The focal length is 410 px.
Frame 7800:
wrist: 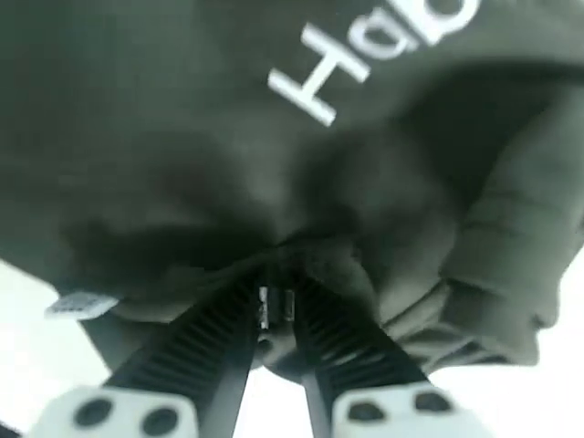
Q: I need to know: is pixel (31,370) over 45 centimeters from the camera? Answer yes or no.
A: No
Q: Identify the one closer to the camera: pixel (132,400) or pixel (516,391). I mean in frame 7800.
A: It looks like pixel (132,400) is nearer.
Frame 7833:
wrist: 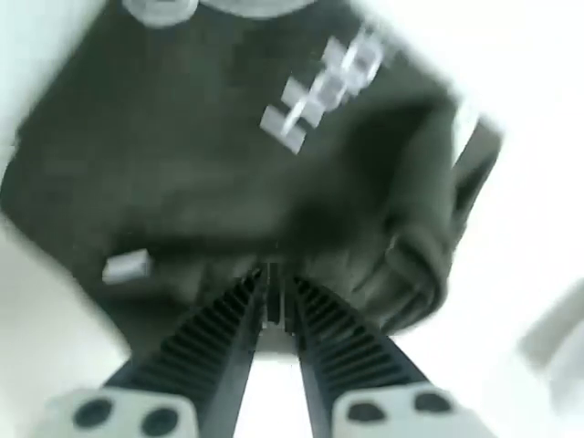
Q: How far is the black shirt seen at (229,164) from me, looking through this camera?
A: Maybe 17.7 centimeters.
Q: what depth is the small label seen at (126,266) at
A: Roughly 18.4 centimeters.
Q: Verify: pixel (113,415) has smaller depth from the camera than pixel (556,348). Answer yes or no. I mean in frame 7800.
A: Yes
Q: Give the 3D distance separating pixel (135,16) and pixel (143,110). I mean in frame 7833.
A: Approximately 3.5 centimeters.
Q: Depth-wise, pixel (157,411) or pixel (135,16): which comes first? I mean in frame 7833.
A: Going with pixel (157,411).
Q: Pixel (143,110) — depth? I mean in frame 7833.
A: Estimated at 17.0 centimeters.
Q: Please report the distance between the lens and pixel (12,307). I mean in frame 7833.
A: Close to 18.8 centimeters.
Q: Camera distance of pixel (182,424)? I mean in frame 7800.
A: That's 7.0 centimeters.
